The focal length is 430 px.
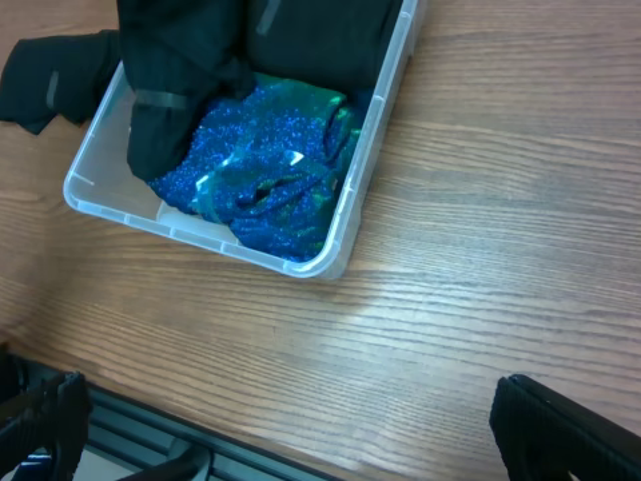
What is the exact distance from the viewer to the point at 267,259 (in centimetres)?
33.8

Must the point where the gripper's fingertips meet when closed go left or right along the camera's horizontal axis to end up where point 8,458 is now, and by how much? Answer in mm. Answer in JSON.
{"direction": "left", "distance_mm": 43}

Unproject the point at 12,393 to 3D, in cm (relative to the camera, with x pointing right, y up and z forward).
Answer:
(-34.6, -17.2, 46.0)

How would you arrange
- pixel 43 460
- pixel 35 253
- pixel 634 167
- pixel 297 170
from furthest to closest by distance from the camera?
pixel 35 253 > pixel 634 167 > pixel 297 170 > pixel 43 460

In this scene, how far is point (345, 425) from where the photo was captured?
0.41 m

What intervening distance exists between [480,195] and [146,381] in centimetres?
40.6

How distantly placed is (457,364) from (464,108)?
26.3 cm

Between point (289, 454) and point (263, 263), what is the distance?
0.20 metres

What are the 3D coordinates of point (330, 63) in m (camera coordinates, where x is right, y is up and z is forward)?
(0.009, 0.166, 0.405)

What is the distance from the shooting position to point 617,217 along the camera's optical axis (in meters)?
0.41

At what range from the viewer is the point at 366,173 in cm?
37.5

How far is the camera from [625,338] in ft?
1.25

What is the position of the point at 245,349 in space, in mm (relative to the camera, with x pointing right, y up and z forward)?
(-80, -115, 453)

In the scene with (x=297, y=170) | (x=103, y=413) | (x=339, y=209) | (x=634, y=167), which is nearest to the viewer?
(x=339, y=209)

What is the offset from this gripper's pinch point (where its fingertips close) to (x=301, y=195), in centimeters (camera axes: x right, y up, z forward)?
(-1.0, 7.3, 28.3)

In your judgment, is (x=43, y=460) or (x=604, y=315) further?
(x=604, y=315)

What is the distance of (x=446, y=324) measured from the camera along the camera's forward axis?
416mm

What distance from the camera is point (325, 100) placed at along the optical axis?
1.340ft

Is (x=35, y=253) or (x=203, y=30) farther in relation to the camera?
(x=35, y=253)

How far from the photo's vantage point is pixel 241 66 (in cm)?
42.5

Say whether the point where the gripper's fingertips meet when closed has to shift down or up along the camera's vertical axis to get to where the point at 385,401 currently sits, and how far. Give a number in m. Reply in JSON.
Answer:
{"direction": "down", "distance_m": 0.116}

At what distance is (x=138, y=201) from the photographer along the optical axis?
0.48 m

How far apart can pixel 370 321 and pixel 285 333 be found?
0.292 ft

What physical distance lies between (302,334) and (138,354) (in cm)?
19.5

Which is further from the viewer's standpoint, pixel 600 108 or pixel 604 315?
pixel 600 108

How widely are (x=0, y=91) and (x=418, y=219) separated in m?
0.65

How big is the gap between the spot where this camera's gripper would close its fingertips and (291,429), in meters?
0.36
